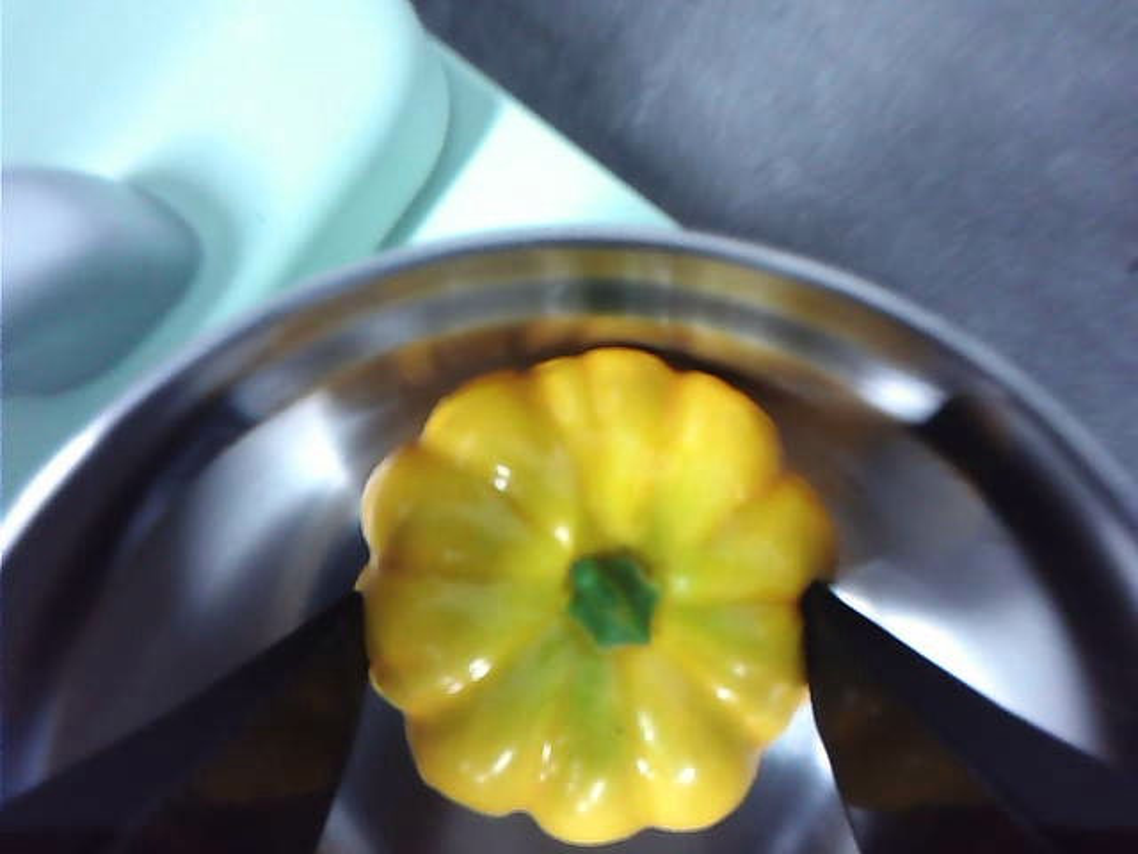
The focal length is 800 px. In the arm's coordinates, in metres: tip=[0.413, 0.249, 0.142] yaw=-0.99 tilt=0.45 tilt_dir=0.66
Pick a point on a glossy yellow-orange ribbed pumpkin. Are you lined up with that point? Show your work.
Glossy yellow-orange ribbed pumpkin: at (594, 710)
Going straight down, the gripper lands at: (589, 617)
Error right in the picture ≈ 0.001 m
Error up in the picture ≈ -0.013 m
Picture right, in the arm's axes = (cos(yaw), sin(yaw)) = (cos(-0.99), sin(-0.99)) = (0.549, -0.836)
Picture up, in the arm's axes = (-sin(yaw), cos(yaw)) = (0.836, 0.549)
Move = error right · picture right + error up · picture up = 0.001 · (0.549, -0.836) + (-0.013) · (0.836, 0.549) = (-0.010, -0.008) m
Target = tip + move = (0.413, 0.249) + (-0.010, -0.008) = (0.403, 0.241) m
Distance to move = √((-0.010)² + (-0.008)²) = 0.013 m
Lined up (within 0.02 m)? 0.013 < 0.02, so yes
